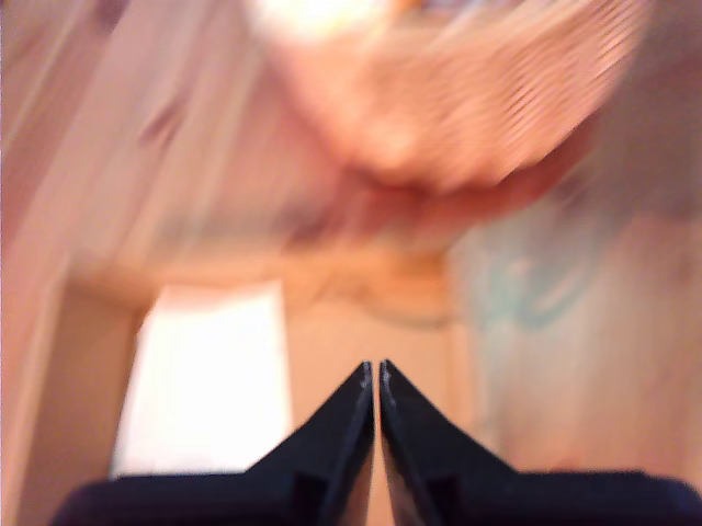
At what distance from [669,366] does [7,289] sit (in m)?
0.397

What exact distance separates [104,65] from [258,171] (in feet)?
0.580

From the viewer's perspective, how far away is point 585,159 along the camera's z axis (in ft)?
0.914

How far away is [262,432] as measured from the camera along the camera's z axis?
26.3 centimetres

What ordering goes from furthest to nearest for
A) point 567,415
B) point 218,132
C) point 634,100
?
point 218,132
point 634,100
point 567,415

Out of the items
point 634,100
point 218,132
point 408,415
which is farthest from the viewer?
point 218,132

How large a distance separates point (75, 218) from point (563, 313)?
317mm

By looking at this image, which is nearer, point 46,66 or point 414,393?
point 414,393

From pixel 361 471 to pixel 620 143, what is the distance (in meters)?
0.251

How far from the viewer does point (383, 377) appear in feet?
0.391

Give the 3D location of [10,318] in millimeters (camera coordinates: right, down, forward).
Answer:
(-228, 32, 326)

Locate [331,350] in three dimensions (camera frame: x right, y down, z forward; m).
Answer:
(-0.015, 0.044, 0.271)

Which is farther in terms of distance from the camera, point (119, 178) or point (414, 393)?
point (119, 178)

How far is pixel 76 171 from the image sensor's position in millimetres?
357

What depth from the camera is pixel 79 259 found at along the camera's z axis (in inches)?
13.00

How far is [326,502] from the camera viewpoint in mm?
73

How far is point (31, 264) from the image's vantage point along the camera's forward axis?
0.337 m

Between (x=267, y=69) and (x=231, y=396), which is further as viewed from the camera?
(x=267, y=69)

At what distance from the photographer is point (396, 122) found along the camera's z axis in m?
0.234

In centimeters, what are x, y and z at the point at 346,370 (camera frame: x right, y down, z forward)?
(-0.7, 5.5, 26.5)

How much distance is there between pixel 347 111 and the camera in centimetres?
23.4

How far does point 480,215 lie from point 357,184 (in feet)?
0.253

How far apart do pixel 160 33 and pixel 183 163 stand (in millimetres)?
127
